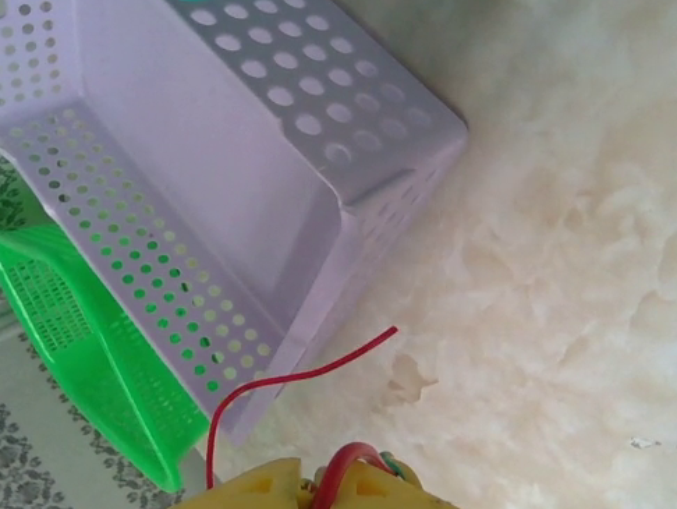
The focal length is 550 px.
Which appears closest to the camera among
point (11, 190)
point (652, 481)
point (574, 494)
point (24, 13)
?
point (652, 481)

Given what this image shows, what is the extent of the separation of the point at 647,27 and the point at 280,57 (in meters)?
0.115

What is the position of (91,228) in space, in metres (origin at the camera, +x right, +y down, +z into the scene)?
(-0.188, -0.020, 0.408)

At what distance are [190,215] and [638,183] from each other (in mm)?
319

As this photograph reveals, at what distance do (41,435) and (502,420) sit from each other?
0.711 m

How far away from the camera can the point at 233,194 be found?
1.205 ft

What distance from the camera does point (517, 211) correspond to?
0.737 ft

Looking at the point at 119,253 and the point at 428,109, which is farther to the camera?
the point at 119,253

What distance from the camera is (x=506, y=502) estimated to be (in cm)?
31.1

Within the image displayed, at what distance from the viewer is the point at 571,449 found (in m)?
0.258

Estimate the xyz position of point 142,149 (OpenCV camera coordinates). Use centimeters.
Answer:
(-15.5, -8.3, 43.1)

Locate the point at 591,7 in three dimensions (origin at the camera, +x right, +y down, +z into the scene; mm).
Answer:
(78, -76, 175)

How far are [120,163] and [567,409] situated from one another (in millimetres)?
373

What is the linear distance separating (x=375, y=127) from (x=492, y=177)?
0.059 metres

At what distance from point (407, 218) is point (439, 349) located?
0.280 feet

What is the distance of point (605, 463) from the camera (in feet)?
0.814

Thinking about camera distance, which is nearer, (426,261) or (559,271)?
(559,271)

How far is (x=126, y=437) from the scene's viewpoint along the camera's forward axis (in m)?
0.602

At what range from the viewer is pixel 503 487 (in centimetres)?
30.7

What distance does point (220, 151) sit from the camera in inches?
13.91

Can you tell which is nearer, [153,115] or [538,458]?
[538,458]

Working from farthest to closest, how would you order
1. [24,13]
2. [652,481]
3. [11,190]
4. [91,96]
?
[11,190]
[91,96]
[24,13]
[652,481]

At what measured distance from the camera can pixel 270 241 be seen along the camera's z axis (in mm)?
361
